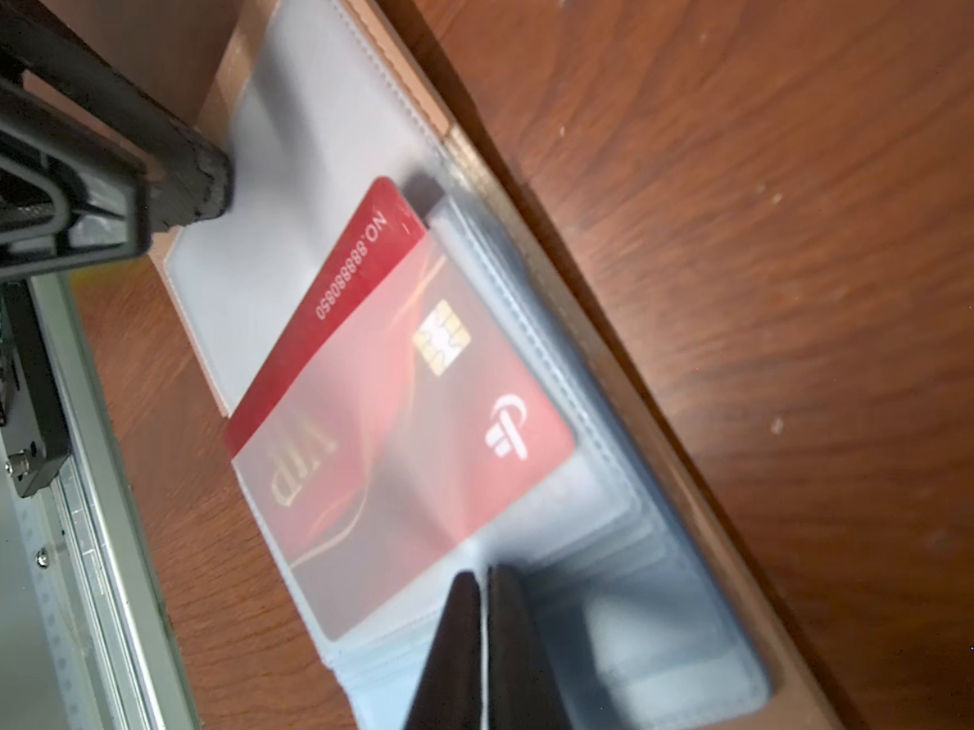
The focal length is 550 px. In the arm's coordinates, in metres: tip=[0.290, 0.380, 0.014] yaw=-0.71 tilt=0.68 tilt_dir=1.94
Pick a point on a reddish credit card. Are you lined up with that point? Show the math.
Reddish credit card: at (382, 230)
Going straight down, the gripper lands at: (520, 586)
Gap right in the picture: about -0.027 m
Gap up in the picture: about 0.059 m
Picture right, in the arm's axes = (cos(yaw), sin(yaw)) = (cos(-0.71), sin(-0.71)) = (0.758, -0.652)
Picture up, in the arm's axes = (-sin(yaw), cos(yaw)) = (0.652, 0.758)
Move = gap right * picture right + gap up * picture up = -0.027 * (0.758, -0.652) + 0.059 * (0.652, 0.758) = (0.018, 0.062) m
Goal = tip + move = (0.290, 0.380) + (0.018, 0.062) = (0.308, 0.442) m
Length of the move = sqrt(0.018^2 + 0.062^2) = 0.065 m
Lined up (within 0.02 m)? 0.065 >= 0.02, so no
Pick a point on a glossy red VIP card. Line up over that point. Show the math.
Glossy red VIP card: at (414, 432)
Going straight down, the gripper lands at: (520, 586)
Gap right in the picture: about -0.019 m
Gap up in the picture: about 0.024 m
Picture right, in the arm's axes = (cos(yaw), sin(yaw)) = (cos(-0.71), sin(-0.71)) = (0.758, -0.652)
Picture up, in the arm's axes = (-sin(yaw), cos(yaw)) = (0.652, 0.758)
Move = gap right * picture right + gap up * picture up = -0.019 * (0.758, -0.652) + 0.024 * (0.652, 0.758) = (0.001, 0.031) m
Goal = tip + move = (0.290, 0.380) + (0.001, 0.031) = (0.291, 0.411) m
Length of the move = sqrt(0.001^2 + 0.031^2) = 0.031 m
Lined up already (within 0.02 m)? 0.031 >= 0.02, so no
